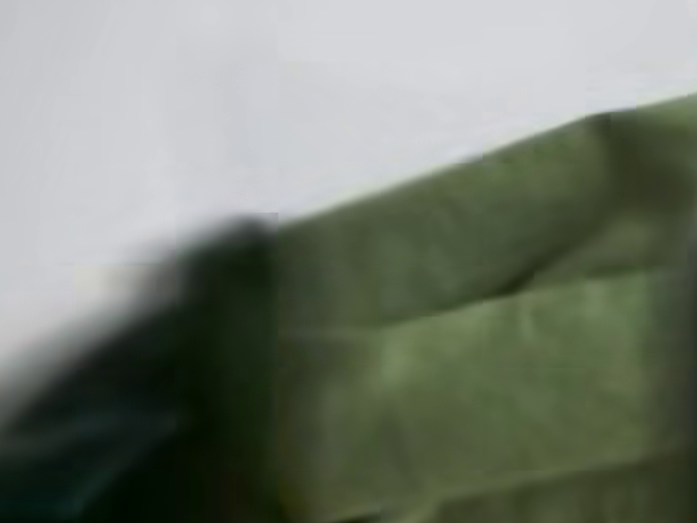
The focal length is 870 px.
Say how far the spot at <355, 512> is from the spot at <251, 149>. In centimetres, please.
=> 10.0cm
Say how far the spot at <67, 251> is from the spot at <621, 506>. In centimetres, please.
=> 15.9cm
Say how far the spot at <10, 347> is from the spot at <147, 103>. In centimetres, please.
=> 7.5cm
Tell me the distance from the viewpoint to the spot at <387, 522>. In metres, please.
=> 0.191m
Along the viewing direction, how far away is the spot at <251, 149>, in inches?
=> 9.4in
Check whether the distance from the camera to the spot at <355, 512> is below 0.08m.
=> No
